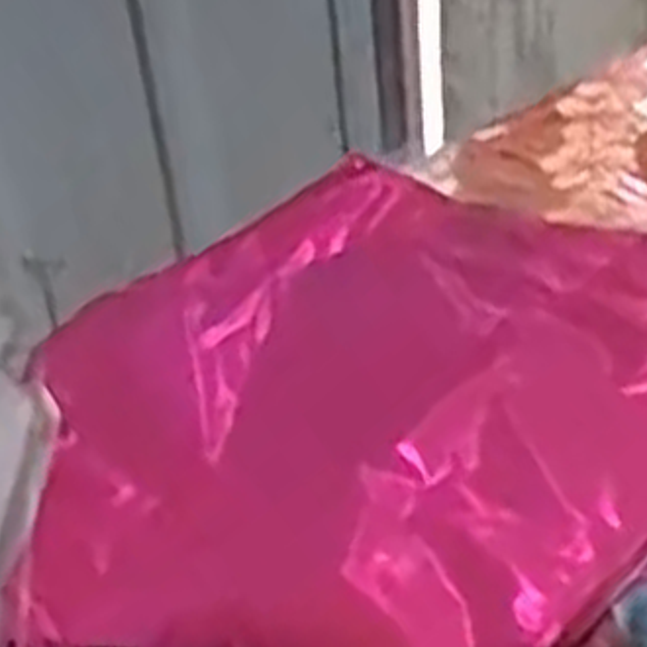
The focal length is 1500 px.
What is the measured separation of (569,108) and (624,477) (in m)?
0.27

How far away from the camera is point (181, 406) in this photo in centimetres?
50.4

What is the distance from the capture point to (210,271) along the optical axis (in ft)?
1.93

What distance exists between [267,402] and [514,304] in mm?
102

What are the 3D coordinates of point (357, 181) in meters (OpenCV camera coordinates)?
(0.014, -0.058, 0.632)

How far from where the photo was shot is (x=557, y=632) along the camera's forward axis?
1.389 feet

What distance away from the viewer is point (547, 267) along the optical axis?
0.57 m

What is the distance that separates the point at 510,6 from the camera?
1518mm

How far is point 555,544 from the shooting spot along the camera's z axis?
0.45 meters

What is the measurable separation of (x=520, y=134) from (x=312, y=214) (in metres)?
0.12

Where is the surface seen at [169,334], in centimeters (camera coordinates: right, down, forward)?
(-5.4, 0.4, 53.3)

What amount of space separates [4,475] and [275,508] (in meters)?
0.09

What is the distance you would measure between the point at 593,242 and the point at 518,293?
0.06 meters

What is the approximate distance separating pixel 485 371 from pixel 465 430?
31 mm

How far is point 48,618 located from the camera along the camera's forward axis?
1.475 ft

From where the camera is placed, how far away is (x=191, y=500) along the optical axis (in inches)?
18.87

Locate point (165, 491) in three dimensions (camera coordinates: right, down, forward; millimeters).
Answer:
(-51, 54, 482)

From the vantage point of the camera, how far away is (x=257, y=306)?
21.65 inches
